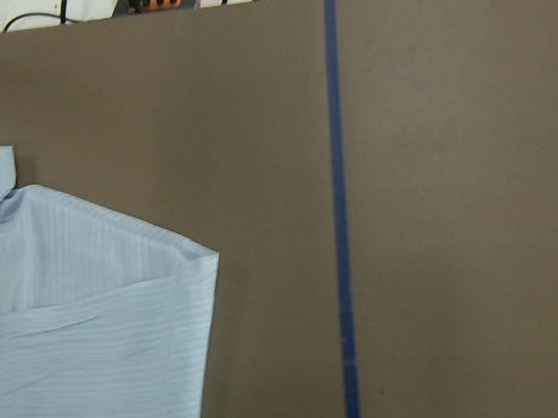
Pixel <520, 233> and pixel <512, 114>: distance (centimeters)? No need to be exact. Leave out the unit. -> 10
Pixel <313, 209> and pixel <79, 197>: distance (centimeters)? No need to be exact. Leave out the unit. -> 20
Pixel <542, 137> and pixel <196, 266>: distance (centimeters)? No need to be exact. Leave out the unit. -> 28
